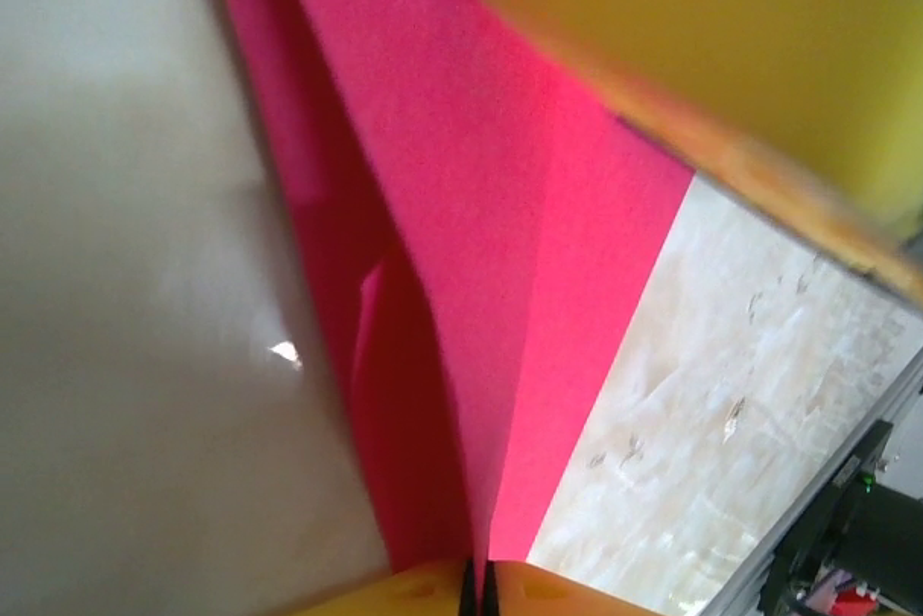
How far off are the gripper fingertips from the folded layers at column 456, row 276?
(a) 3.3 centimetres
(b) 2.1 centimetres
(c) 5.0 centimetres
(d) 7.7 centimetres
c
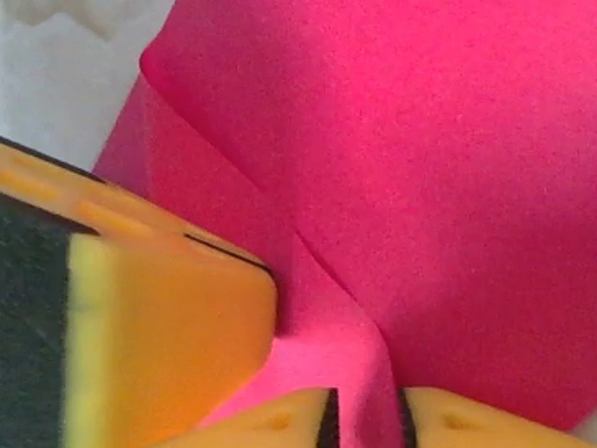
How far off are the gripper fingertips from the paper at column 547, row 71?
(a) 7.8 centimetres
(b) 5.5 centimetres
b
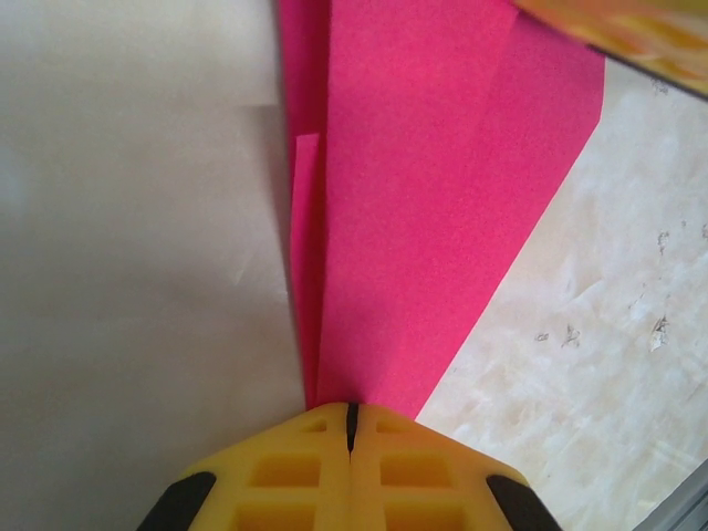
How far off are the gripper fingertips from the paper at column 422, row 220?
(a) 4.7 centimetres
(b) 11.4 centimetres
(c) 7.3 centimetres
a
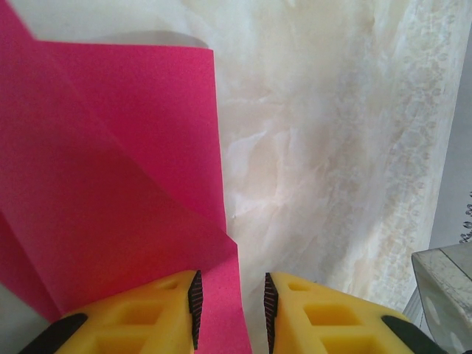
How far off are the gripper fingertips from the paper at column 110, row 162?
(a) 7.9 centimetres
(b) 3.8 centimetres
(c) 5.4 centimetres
c
